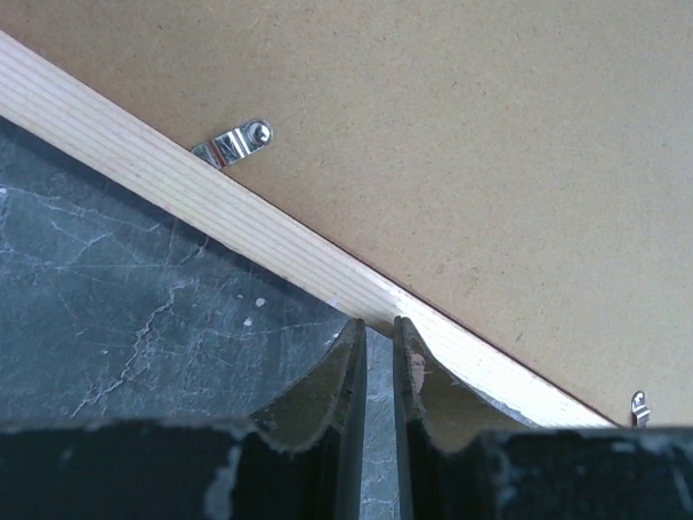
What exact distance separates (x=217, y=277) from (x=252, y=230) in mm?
26

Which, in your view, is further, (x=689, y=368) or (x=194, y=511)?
(x=689, y=368)

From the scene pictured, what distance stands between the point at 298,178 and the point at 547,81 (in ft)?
0.297

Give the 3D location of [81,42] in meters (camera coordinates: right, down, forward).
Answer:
(-0.062, -0.051, 0.120)

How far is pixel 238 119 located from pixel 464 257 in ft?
0.275

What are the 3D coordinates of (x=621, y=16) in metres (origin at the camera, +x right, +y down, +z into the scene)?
(0.096, -0.085, 0.165)

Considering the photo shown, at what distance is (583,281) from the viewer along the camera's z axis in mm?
184

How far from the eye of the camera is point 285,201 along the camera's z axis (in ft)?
0.469

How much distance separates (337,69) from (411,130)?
29 mm

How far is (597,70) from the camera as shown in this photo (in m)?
0.166

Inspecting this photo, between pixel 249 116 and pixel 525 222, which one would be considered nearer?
pixel 249 116

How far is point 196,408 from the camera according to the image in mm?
158

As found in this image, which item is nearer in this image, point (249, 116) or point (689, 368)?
point (249, 116)

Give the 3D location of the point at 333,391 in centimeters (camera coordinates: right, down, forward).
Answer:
(-0.2, 2.4, 8.9)

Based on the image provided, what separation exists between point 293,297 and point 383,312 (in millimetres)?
30

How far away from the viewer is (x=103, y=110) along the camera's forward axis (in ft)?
0.383

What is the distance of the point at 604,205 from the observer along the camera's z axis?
18.0cm

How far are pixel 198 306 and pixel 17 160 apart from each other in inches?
2.30

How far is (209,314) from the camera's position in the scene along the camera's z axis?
0.501ft

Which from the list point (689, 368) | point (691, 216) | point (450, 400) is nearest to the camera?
point (450, 400)

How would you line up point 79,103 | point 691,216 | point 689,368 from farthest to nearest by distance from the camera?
point 689,368 > point 691,216 > point 79,103

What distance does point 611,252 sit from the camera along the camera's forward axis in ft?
0.609

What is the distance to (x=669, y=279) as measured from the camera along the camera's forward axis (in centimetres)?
19.9
